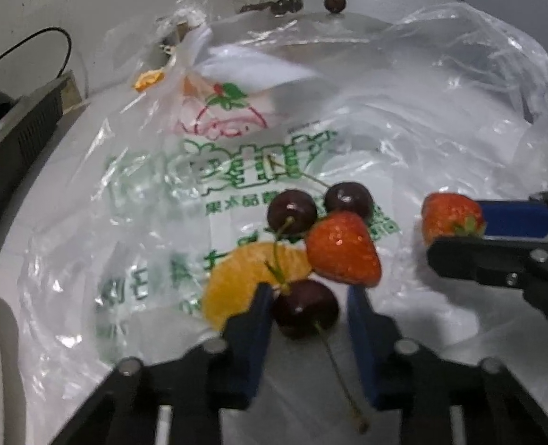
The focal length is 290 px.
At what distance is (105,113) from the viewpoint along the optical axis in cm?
37.4

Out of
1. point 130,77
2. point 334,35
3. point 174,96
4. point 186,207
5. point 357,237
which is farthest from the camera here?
point 130,77

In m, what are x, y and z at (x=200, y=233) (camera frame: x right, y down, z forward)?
(-0.045, 0.007, 0.174)

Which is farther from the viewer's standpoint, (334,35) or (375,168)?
(375,168)

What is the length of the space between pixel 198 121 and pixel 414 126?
0.15 metres

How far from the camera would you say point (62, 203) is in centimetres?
22.6

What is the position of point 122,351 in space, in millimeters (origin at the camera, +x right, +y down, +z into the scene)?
(-80, 66, 124)

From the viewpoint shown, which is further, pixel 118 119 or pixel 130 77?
pixel 130 77

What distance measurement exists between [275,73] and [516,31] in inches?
5.99

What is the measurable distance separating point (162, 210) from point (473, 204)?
18.1cm

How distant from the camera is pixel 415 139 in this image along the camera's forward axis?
0.586 ft

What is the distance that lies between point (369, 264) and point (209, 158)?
145 mm

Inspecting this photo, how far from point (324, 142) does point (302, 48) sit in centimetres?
7.4

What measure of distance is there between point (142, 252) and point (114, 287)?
0.03 m

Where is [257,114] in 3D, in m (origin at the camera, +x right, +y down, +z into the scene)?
(-0.012, -0.071, 0.183)

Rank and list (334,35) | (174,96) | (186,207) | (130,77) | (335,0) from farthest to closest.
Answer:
(130,77) > (335,0) > (186,207) > (174,96) > (334,35)

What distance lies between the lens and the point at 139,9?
1.327ft

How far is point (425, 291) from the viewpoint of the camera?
12.8cm

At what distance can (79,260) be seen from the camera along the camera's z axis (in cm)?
16.9

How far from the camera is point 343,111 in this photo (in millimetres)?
197

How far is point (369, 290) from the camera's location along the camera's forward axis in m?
0.14

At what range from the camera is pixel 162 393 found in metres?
0.07

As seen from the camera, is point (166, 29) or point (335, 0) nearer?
point (335, 0)
